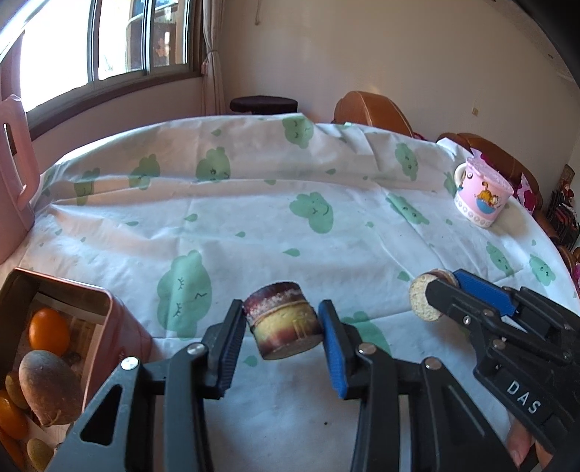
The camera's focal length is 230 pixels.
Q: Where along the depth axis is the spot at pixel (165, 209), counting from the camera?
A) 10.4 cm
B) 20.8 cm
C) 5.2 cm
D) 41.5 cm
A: B
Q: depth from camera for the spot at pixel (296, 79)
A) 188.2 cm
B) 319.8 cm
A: A
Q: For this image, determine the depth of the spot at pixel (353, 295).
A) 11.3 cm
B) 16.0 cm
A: B
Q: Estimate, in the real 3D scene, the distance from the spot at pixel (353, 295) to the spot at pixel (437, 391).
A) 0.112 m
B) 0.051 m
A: A
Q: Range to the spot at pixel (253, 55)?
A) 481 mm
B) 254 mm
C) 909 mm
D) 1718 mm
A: D
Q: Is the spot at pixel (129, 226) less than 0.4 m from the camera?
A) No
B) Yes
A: B
